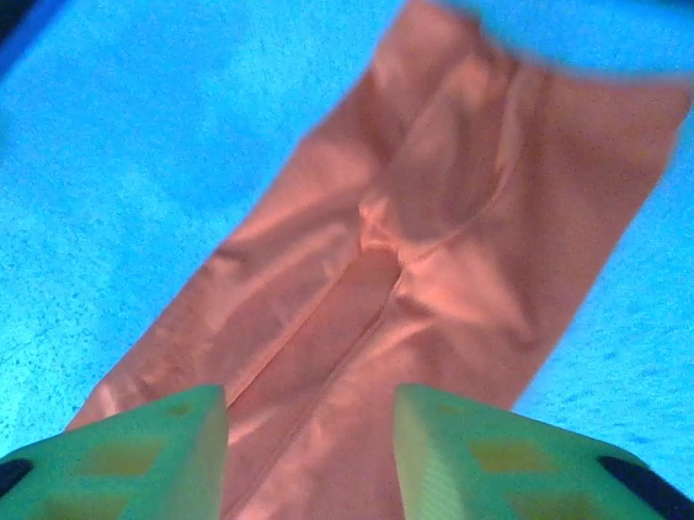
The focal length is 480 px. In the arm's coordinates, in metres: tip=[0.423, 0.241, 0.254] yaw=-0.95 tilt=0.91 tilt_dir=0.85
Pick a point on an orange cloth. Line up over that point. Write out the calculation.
Orange cloth: at (432, 236)
Where the gripper would land: (415, 429)
Offset right in the image ≈ 0.024 m
Offset up in the image ≈ 0.120 m
Image right, in the arm's axes = (cos(yaw), sin(yaw)) = (cos(-0.95), sin(-0.95)) = (0.582, -0.813)
Image up, in the arm's axes = (-sin(yaw), cos(yaw)) = (0.813, 0.582)
Move = offset right × image right + offset up × image up = 0.024 × (0.582, -0.813) + 0.120 × (0.813, 0.582) = (0.112, 0.050) m
Target = tip + move = (0.423, 0.241) + (0.112, 0.050) = (0.535, 0.291) m
Distance to move = √(0.112² + 0.050²) = 0.123 m
Lined up to begin with (within 0.02 m)? 0.123 ≥ 0.02, so no
